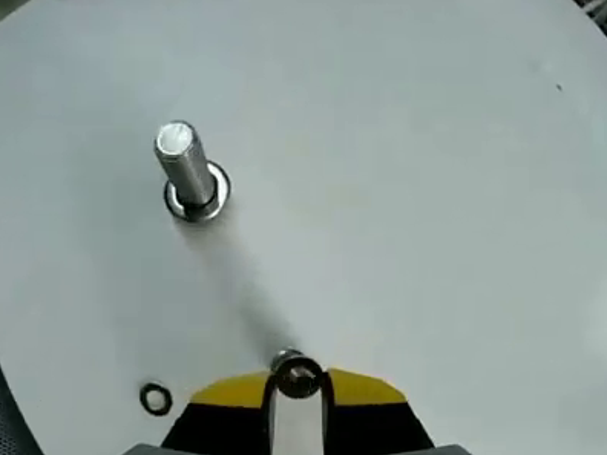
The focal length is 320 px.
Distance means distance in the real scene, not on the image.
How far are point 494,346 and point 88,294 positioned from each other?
0.841 feet

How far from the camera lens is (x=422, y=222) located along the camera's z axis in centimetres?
19.6

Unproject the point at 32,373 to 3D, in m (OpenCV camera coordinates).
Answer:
(-0.168, 0.092, 0.134)

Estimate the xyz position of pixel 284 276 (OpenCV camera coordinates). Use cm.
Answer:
(-1.0, 2.7, 17.5)

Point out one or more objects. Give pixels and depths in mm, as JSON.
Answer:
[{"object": "washer", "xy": [296, 379], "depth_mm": 114}, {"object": "stud", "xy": [181, 164], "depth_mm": 124}]

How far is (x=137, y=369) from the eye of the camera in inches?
5.85

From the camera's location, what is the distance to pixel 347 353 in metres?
0.167

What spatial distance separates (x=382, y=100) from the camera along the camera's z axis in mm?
223

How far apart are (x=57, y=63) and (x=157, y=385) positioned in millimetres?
283

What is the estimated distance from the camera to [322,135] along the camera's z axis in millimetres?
206

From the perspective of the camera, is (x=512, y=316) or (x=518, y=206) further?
(x=518, y=206)

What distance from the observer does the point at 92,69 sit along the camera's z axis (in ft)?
0.670

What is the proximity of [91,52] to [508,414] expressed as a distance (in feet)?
1.434

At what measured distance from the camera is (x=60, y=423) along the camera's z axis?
12.8 cm

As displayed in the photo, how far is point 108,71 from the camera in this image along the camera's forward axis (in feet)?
0.672

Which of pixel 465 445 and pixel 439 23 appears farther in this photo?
pixel 439 23

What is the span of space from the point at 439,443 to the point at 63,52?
0.432 metres

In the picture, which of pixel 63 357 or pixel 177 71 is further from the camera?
pixel 177 71
